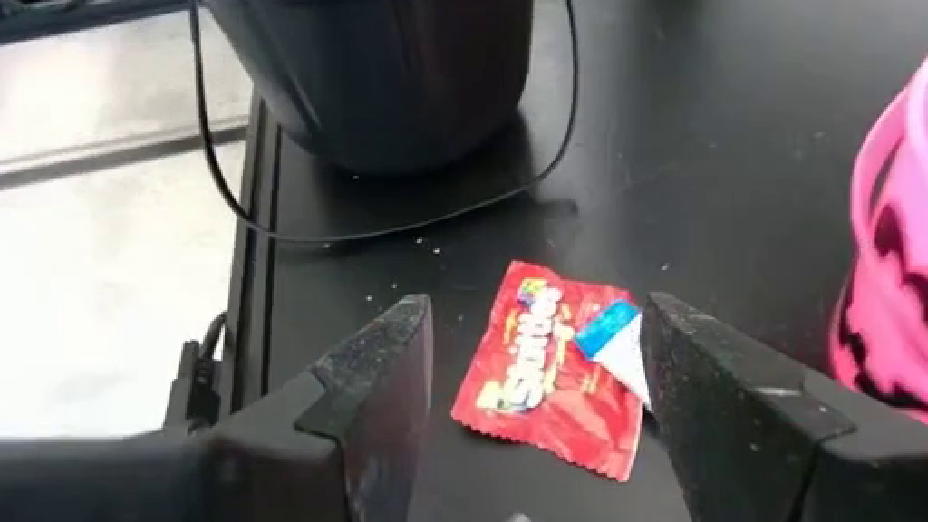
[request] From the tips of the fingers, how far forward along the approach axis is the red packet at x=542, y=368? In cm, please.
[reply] 10.9 centimeters
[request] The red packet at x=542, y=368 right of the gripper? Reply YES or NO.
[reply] YES
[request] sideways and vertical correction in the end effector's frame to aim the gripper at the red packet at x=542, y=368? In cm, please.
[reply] right by 1.3 centimeters, down by 8.5 centimeters
